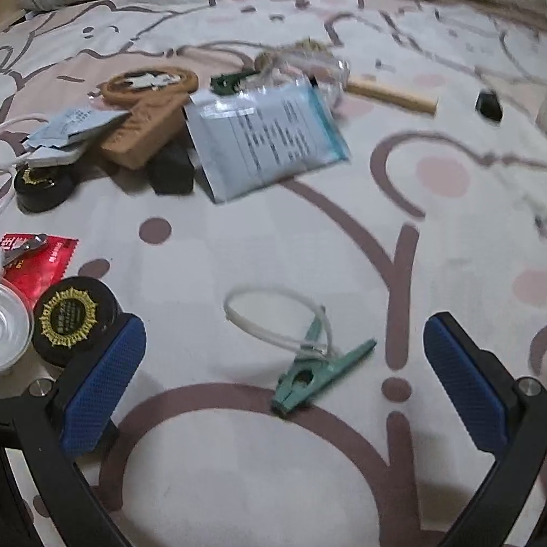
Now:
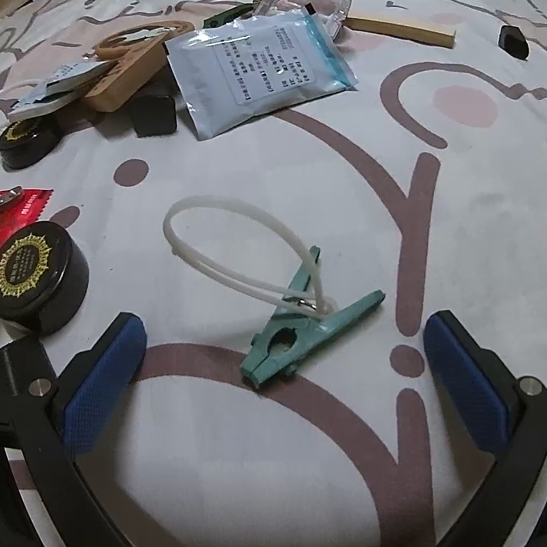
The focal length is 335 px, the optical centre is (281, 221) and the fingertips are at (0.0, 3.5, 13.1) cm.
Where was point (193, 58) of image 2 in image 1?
[212, 129]
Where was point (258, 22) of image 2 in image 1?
[267, 94]
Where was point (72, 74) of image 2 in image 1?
[89, 124]
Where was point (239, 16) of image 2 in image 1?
[246, 78]
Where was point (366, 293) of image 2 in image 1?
[362, 341]
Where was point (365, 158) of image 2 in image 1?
[358, 227]
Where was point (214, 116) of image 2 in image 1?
[229, 183]
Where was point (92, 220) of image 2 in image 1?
[125, 275]
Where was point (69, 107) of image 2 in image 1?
[85, 156]
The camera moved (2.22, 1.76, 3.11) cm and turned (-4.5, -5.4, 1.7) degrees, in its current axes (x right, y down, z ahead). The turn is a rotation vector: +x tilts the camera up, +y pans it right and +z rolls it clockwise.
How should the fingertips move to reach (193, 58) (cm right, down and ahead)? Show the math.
In image 1: (212, 129)
Lens distortion: too large to triangulate
Depth by eye ≈ 16.7 cm
Right of the camera ≈ -5.0 cm
Down from the camera ≈ -9.1 cm
From the fingertips = (right, down, depth) − fingertips = (-5.0, -9.1, 16.7) − (0.0, 3.5, 13.1) = (-5.0, -12.6, 3.6) cm
Between the fingers? no
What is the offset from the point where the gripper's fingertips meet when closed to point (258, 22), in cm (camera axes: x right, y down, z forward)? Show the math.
In image 1: (267, 94)
Lens distortion: too large to triangulate
Depth by eye ≈ 17.7 cm
Right of the camera ≈ -1.4 cm
Down from the camera ≈ -12.1 cm
From the fingertips = (right, down, depth) − fingertips = (-1.4, -12.1, 17.7) − (0.0, 3.5, 13.1) = (-1.4, -15.6, 4.6) cm
Between the fingers? no
